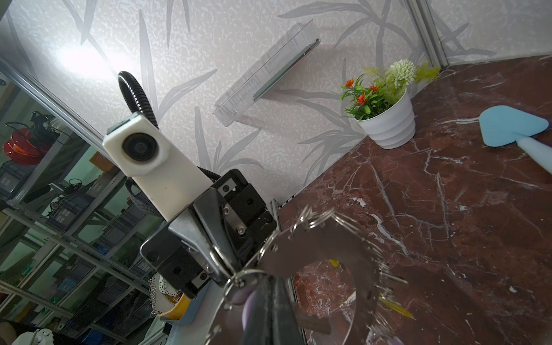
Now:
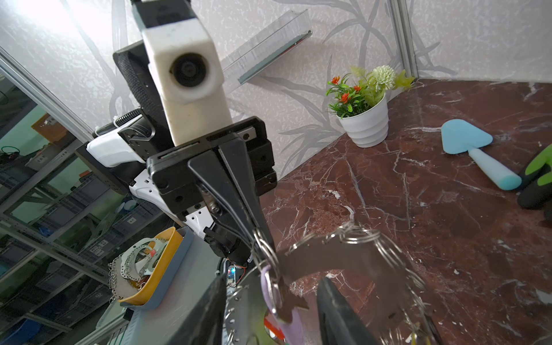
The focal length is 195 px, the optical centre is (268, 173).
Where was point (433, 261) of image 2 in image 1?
[482, 276]
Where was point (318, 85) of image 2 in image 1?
[334, 90]
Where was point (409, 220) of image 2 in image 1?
[447, 228]
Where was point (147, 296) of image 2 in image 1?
[181, 311]
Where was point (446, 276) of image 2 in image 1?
[500, 294]
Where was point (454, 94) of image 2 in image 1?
[493, 77]
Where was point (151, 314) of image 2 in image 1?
[186, 328]
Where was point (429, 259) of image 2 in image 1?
[476, 274]
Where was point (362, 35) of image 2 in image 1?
[376, 32]
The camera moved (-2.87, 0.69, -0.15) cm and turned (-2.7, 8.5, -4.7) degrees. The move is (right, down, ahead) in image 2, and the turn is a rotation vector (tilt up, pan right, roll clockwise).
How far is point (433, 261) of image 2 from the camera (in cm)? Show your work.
In image 1: (482, 276)
Lens distortion: small, but non-square pixels can throw off triangulation
Estimated depth ≈ 30.5 cm
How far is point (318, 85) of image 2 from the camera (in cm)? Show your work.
In image 1: (334, 90)
Lens distortion: small
Without the rotation = (334, 90) rotated by (2.7, -8.5, 4.7) degrees = (311, 87)
Parallax in x = 311 - 318 = -7 px, too small to triangulate
Estimated depth ≈ 69.7 cm
